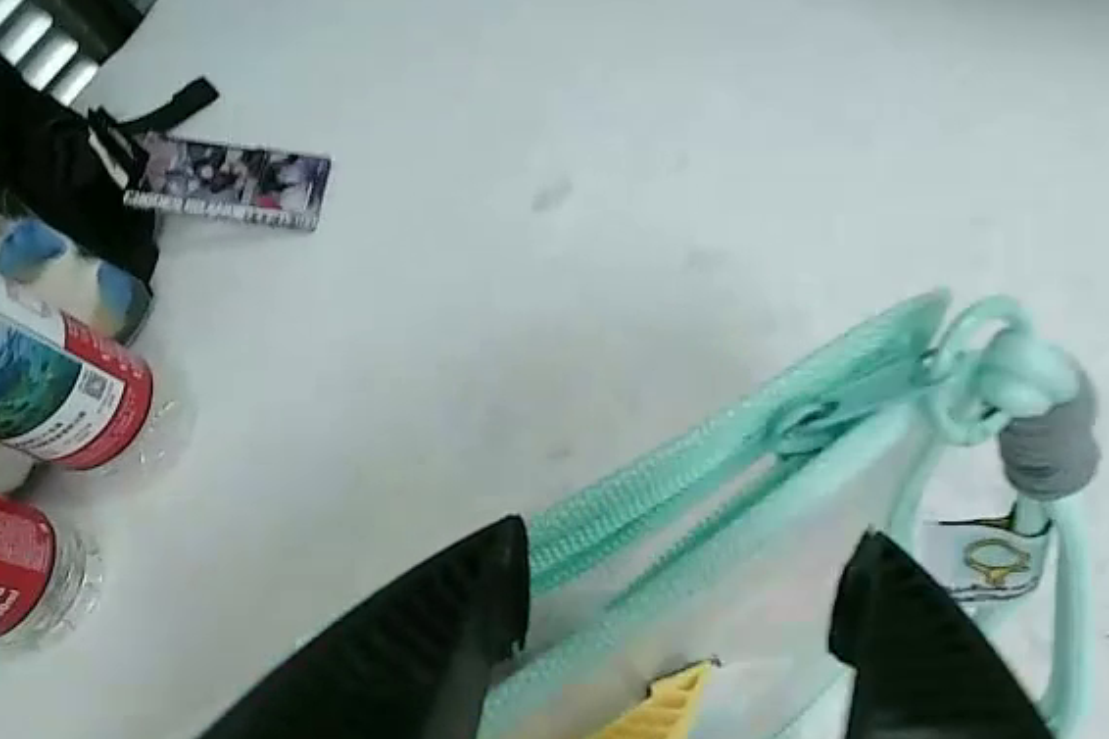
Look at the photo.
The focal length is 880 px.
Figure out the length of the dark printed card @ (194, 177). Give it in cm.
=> Around 9.6 centimeters.
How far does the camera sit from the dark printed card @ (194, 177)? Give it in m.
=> Around 0.497 meters.
